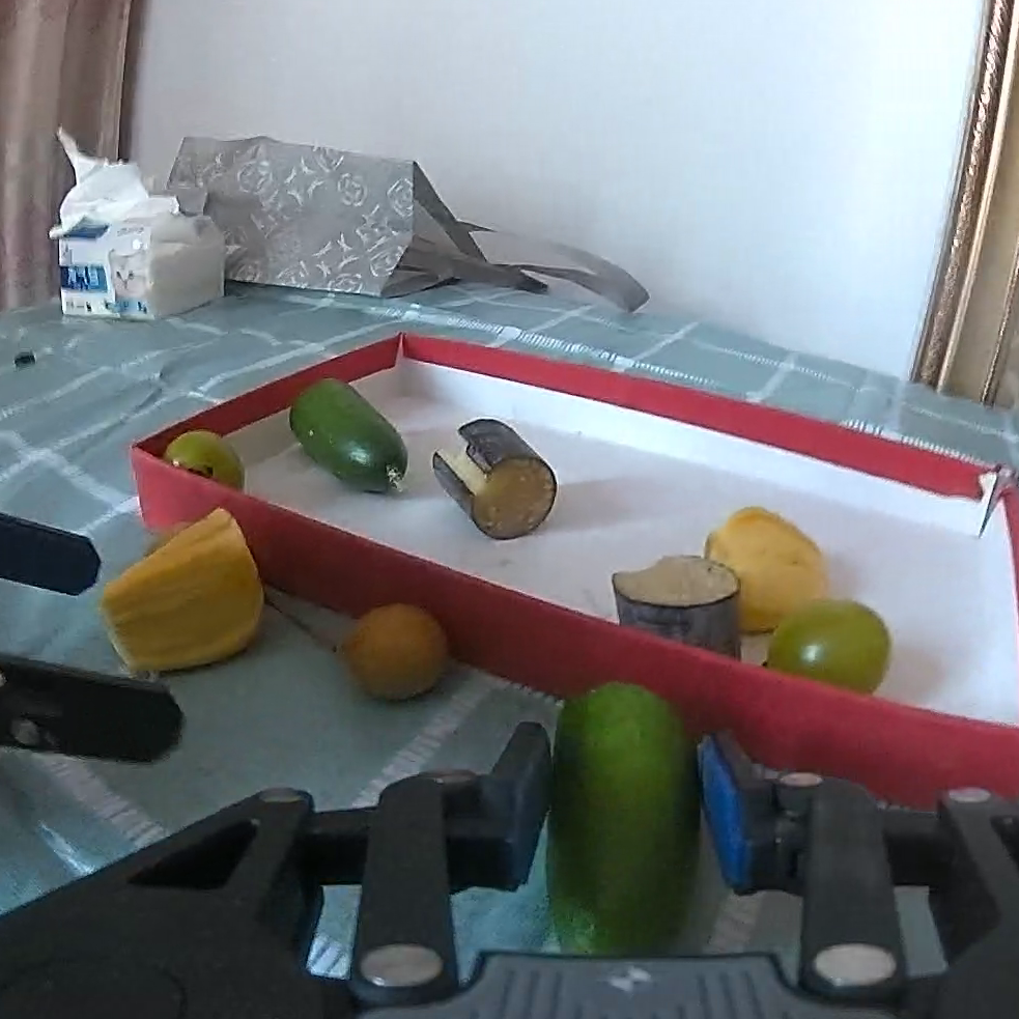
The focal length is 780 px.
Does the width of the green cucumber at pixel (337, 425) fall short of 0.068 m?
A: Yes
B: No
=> A
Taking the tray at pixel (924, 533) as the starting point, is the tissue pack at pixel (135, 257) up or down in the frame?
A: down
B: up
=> B
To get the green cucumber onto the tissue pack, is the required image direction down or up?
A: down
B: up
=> B
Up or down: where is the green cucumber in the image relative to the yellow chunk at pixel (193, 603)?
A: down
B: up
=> B
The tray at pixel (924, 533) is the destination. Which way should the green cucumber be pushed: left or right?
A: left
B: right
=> B
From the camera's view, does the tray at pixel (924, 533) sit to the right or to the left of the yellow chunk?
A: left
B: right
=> B
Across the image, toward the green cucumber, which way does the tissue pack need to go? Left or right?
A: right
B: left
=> A
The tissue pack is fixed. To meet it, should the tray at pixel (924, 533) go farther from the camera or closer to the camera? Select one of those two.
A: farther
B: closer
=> A
